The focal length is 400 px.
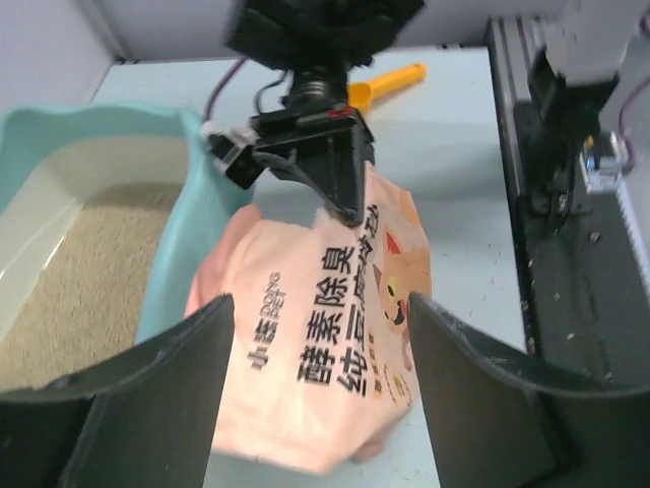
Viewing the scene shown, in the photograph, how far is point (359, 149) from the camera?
0.322m

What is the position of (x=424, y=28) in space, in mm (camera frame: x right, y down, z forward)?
(172, -392, 708)

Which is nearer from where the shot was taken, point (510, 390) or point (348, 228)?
point (510, 390)

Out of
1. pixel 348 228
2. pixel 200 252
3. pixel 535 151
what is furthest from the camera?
pixel 535 151

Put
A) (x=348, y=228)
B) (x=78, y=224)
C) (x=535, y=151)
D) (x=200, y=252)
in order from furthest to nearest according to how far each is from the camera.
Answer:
1. (x=78, y=224)
2. (x=535, y=151)
3. (x=200, y=252)
4. (x=348, y=228)

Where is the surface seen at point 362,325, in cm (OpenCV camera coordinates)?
(2.4, 5.5, 27.9)

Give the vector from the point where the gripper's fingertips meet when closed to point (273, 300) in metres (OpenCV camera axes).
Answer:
(-0.037, 0.020, 0.129)

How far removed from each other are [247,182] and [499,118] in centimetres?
40.0

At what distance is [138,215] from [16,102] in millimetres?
241

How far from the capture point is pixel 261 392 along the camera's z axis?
0.245 m

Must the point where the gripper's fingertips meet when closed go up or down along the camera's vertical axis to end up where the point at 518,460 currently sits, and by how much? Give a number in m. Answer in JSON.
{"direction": "down", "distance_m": 0.019}

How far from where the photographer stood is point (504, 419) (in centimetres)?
7.3

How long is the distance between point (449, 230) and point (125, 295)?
16.92 inches

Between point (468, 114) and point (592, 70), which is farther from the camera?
point (468, 114)

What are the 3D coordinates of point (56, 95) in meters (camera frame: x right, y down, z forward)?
(-0.446, -0.249, 0.643)

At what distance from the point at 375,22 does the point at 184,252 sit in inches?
10.03

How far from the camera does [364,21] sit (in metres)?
0.315

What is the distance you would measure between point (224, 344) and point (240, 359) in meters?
0.134

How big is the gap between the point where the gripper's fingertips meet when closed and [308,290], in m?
0.135

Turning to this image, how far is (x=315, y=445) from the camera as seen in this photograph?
0.763 ft

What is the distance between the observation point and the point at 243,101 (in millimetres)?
669

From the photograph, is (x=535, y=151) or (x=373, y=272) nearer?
(x=373, y=272)

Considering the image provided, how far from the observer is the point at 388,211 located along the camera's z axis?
1.136 feet

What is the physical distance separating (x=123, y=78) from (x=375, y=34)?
24.57 inches

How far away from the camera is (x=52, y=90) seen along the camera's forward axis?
636mm

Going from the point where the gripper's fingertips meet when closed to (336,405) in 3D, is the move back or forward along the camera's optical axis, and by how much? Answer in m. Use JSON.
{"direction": "forward", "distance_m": 0.093}

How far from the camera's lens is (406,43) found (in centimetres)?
73.1
